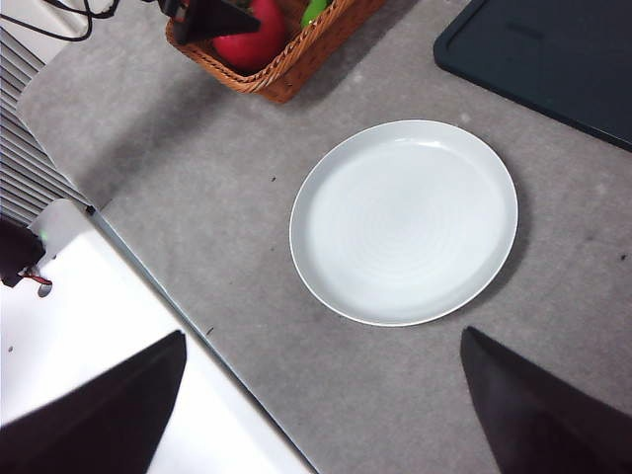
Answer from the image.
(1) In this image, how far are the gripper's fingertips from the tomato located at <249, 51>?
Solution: Approx. 0.405 m
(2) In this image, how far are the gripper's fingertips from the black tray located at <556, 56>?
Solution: Approx. 0.378 m
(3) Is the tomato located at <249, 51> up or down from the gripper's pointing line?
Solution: Up
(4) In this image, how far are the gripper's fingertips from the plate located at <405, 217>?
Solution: Approx. 0.265 m
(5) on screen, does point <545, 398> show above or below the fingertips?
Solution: Below
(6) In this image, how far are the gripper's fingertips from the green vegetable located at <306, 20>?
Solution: Approx. 0.425 m
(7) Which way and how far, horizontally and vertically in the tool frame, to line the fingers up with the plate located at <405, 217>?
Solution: Right by 0.068 m and down by 0.050 m
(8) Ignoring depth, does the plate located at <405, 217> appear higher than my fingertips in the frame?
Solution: Yes
